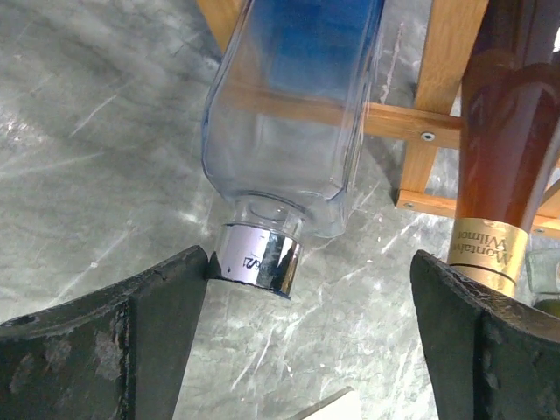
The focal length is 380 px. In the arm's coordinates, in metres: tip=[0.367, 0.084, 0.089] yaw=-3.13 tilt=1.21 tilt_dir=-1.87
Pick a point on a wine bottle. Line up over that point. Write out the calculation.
Wine bottle: at (514, 115)
Where the gripper would land: (219, 266)
Gap right in the image ≈ 0.059 m
Gap up in the image ≈ 0.056 m
Image right, in the arm's axes = (cos(yaw), sin(yaw)) = (cos(-3.13), sin(-3.13)) = (-1.000, -0.012)
Image up, in the arm's axes = (-sin(yaw), cos(yaw)) = (0.012, -1.000)
Move = gap right * image right + gap up * image up = 0.059 * (-1.000, -0.012) + 0.056 * (0.012, -1.000) = (-0.058, -0.057) m
New position = tip + move = (0.367, 0.084) + (-0.058, -0.057) = (0.309, 0.027) m
Distance to move = sqrt((-0.058)^2 + (-0.057)^2) = 0.081 m
Already lined up (within 0.02 m)? 0.081 >= 0.02, so no
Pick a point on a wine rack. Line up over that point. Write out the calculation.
Wine rack: at (448, 71)
Where the gripper would land: (219, 266)
Gap right in the image ≈ 0.053 m
Gap up in the image ≈ 0.086 m
Image right, in the arm's axes = (cos(yaw), sin(yaw)) = (cos(-3.13), sin(-3.13)) = (-1.000, -0.012)
Image up, in the arm's axes = (-sin(yaw), cos(yaw)) = (0.012, -1.000)
Move = gap right * image right + gap up * image up = 0.053 * (-1.000, -0.012) + 0.086 * (0.012, -1.000) = (-0.052, -0.087) m
New position = tip + move = (0.367, 0.084) + (-0.052, -0.087) = (0.315, -0.003) m
Distance to move = sqrt((-0.052)^2 + (-0.087)^2) = 0.101 m
Already lined up (within 0.02 m)? 0.101 >= 0.02, so no
